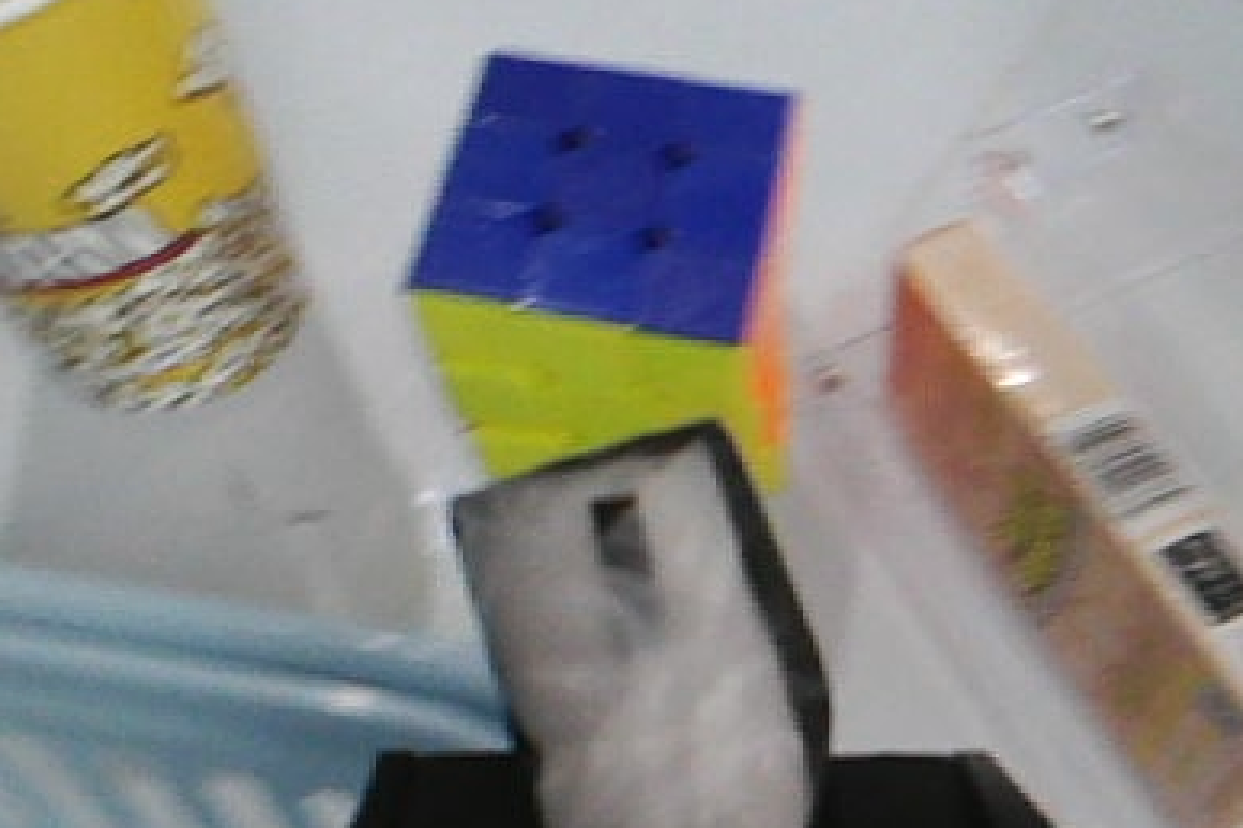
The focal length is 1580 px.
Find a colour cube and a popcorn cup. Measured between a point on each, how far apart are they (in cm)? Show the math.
Colour cube: pixel (605, 261), depth ≈ 39.8 cm
Popcorn cup: pixel (40, 101), depth ≈ 35.7 cm
Gap in the image plane ≈ 12.9 cm
Depth gap = 39.8 - 35.7 = 4.1 cm
Total distance = sqrt(gap in the image plane^2 + depth gap^2) = sqrt(12.9^2 + 4.1^2) = 13.5 cm
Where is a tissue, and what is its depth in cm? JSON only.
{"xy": [650, 810], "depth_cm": 10.4}
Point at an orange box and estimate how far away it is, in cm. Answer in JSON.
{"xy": [1116, 534], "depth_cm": 35.8}
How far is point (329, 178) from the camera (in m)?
0.536
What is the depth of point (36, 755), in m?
0.274
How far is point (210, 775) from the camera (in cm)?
26.5
